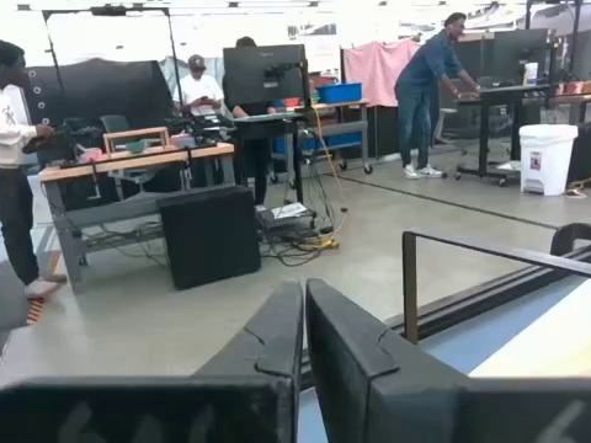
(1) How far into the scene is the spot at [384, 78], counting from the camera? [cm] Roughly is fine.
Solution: The spot at [384, 78] is at a depth of 526 cm.
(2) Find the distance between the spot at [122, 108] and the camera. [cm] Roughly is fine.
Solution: The camera sees the spot at [122, 108] at a depth of 264 cm.
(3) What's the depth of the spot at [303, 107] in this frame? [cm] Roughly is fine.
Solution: Relative to the camera, the spot at [303, 107] sits at a depth of 315 cm.
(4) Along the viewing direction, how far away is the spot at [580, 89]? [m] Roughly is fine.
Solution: Measured from the camera, the spot at [580, 89] is 4.00 m away.
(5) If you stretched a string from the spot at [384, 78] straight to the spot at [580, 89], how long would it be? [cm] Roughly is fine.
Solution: Measured point to point, the spot at [384, 78] and the spot at [580, 89] are 210 cm apart.
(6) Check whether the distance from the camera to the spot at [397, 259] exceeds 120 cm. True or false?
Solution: True.
